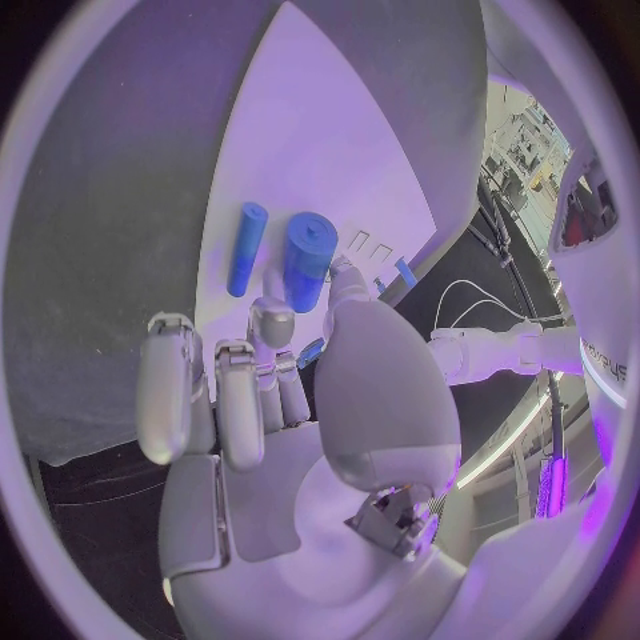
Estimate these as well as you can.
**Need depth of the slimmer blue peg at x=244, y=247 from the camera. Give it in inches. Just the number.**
3.5

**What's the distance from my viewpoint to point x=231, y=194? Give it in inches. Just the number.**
3.0

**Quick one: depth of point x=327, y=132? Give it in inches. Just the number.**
3.0

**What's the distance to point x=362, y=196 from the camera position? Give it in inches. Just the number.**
5.0

